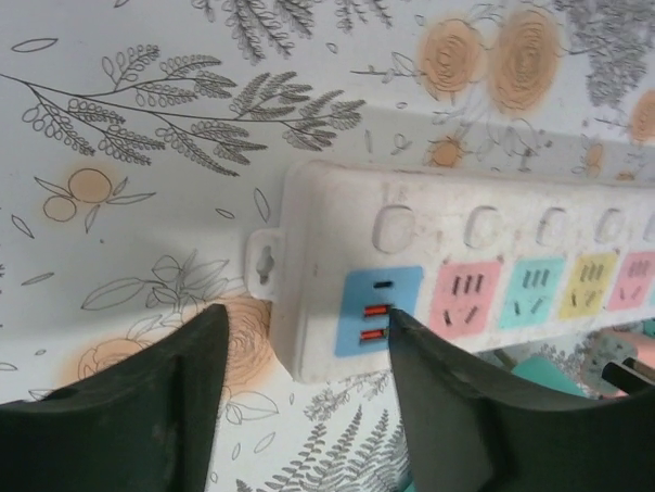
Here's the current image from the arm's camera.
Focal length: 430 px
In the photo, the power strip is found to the right of the gripper.
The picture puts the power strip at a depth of 17.3 centimetres.
